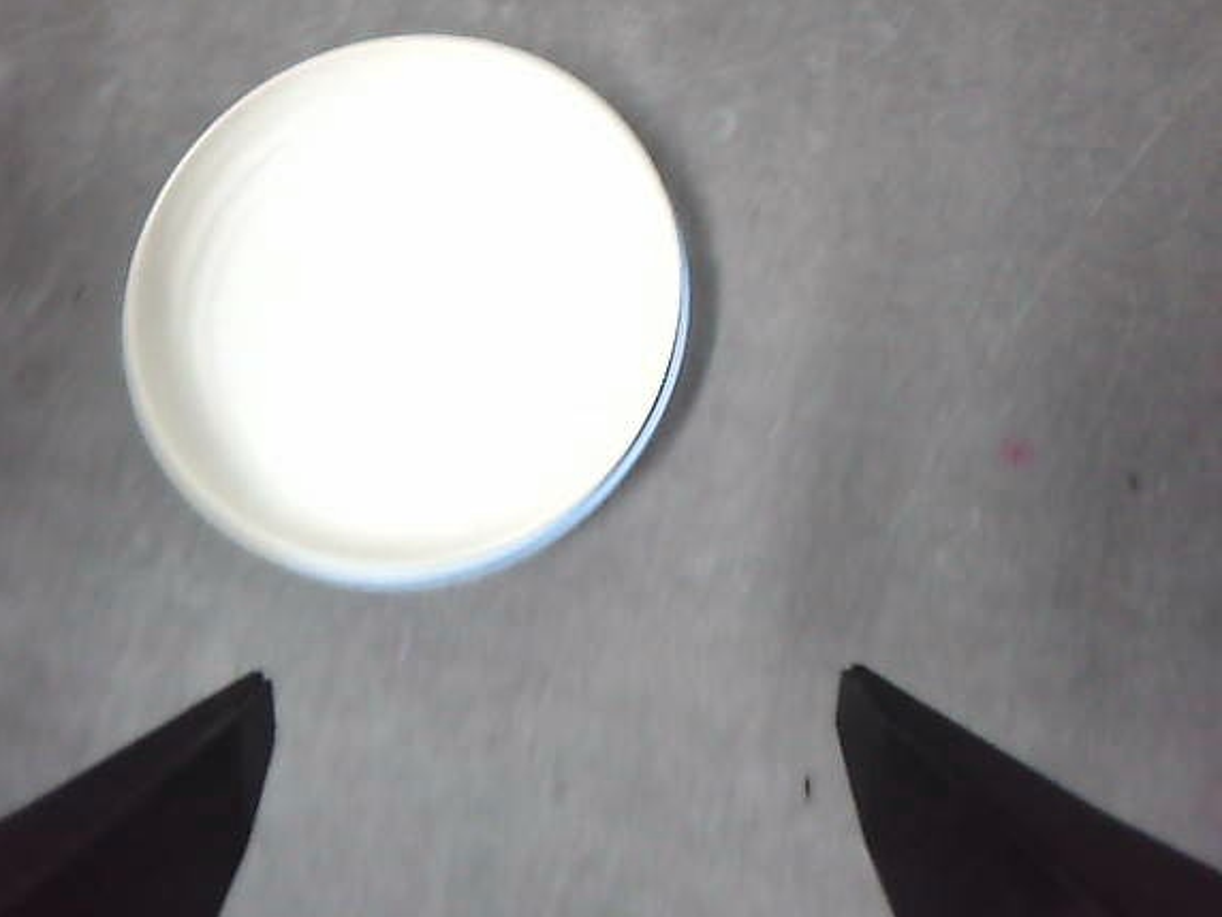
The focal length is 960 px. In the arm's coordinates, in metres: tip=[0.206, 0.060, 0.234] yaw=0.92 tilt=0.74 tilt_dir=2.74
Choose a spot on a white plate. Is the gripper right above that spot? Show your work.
White plate: at (406, 308)
Where the gripper would land: (688, 769)
Gap right in the image ~ -0.102 m
Gap up in the image ~ 0.172 m
Image right, in the arm's axes = (cos(yaw), sin(yaw)) = (cos(0.92), sin(0.92)) = (0.606, 0.796)
Image up, in the arm's axes = (-sin(yaw), cos(yaw)) = (-0.796, 0.606)
Move = gap right * image right + gap up * image up = -0.102 * (0.606, 0.796) + 0.172 * (-0.796, 0.606) = (-0.199, 0.023) m
Target = tip + move = (0.206, 0.060) + (-0.199, 0.023) = (0.007, 0.083) m
Length of the move = sqrt((-0.199)**2 + 0.023**2) = 0.200 m
Lined up (within 0.02 m)? 0.200 >= 0.02, so no
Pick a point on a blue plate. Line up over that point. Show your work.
Blue plate: at (671, 368)
Where the gripper would land: (688, 769)
Gap right in the image ~ 0.001 m
Gap up in the image ~ 0.133 m
Image right, in the arm's axes = (cos(yaw), sin(yaw)) = (cos(0.92), sin(0.92)) = (0.606, 0.796)
Image up, in the arm's axes = (-sin(yaw), cos(yaw)) = (-0.796, 0.606)
Move = gap right * image right + gap up * image up = 0.001 * (0.606, 0.796) + 0.133 * (-0.796, 0.606) = (-0.105, 0.081) m
Target = tip + move = (0.206, 0.060) + (-0.105, 0.081) = (0.101, 0.141) m
Length of the move = sqrt((-0.105)**2 + 0.081**2) = 0.133 m
Lined up before moving (within 0.02 m)? 0.133 >= 0.02, so no
